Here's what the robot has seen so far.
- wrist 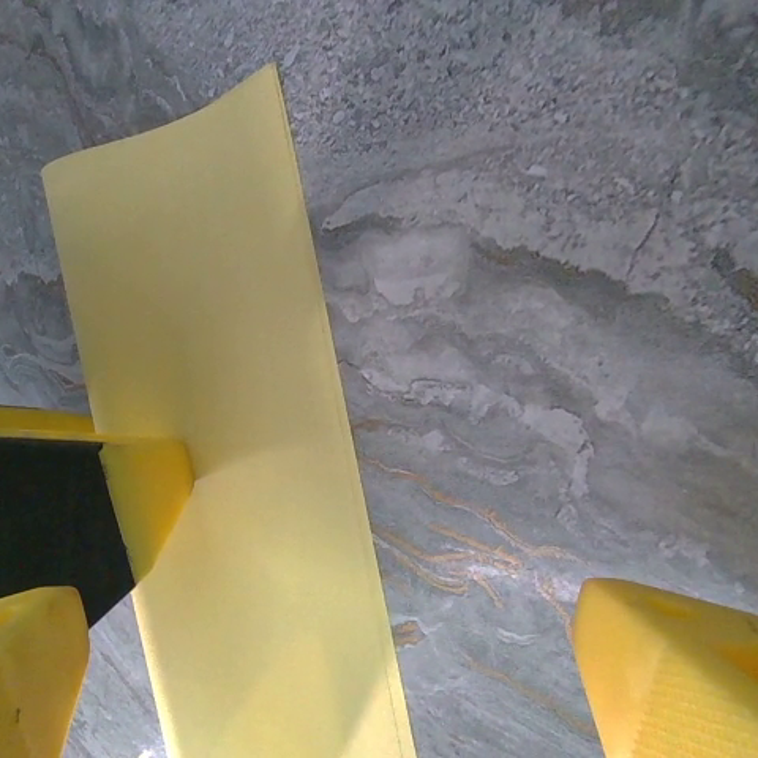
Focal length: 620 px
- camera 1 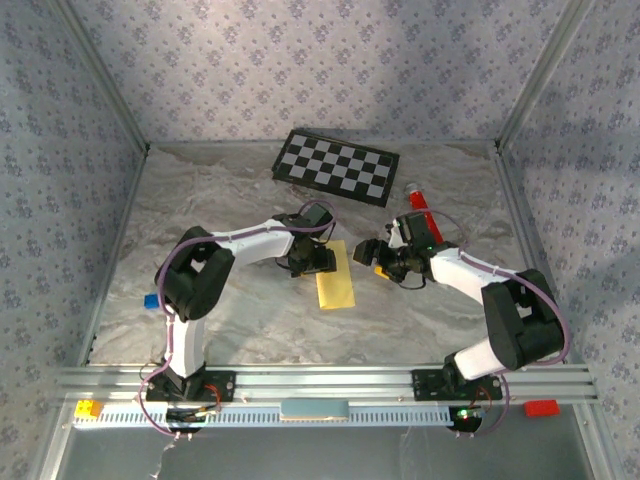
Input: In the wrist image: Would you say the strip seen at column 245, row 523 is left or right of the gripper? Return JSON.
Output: {"answer": "left"}
